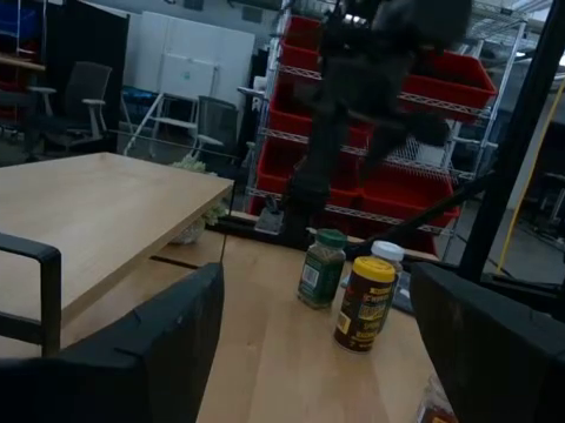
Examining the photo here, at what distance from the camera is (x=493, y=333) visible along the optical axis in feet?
0.23

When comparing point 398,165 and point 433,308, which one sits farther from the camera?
point 398,165

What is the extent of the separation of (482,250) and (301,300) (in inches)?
17.00

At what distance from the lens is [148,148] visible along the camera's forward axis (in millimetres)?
4532

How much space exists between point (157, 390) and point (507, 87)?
449.3 cm

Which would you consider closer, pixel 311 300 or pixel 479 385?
pixel 479 385

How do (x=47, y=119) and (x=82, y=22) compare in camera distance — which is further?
(x=82, y=22)

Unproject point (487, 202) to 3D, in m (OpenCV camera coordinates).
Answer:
(0.405, -0.017, 0.744)

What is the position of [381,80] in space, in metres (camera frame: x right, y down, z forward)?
(0.107, -0.142, 0.411)

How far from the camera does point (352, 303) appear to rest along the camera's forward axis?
446 millimetres

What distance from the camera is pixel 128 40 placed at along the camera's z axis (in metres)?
4.40

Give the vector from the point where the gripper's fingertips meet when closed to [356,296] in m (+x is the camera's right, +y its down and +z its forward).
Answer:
(0.075, 0.079, 0.334)

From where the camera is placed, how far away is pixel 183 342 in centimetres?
7.5

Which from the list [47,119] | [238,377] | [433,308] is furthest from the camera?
[47,119]

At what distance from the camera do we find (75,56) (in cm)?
373.6

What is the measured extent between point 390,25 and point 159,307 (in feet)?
1.37

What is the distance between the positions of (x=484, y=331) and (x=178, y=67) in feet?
15.96

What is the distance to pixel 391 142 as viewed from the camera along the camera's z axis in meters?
0.42

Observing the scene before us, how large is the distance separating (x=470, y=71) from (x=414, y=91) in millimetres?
405

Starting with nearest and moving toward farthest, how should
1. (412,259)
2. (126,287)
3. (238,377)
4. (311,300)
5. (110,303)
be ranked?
1. (238,377)
2. (110,303)
3. (126,287)
4. (311,300)
5. (412,259)

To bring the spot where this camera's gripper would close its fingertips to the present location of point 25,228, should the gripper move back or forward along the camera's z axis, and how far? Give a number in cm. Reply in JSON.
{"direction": "forward", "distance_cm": 14.6}

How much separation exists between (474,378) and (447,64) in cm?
229.5

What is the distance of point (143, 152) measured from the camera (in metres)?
4.46

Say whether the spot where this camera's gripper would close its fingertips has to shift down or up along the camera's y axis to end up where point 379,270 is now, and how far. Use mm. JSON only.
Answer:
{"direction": "down", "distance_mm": 48}

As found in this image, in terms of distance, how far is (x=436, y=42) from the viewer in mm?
360

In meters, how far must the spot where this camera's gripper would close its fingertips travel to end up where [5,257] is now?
0.19

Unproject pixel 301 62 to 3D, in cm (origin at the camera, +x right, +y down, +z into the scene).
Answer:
(9.5, -72.8, 187.0)
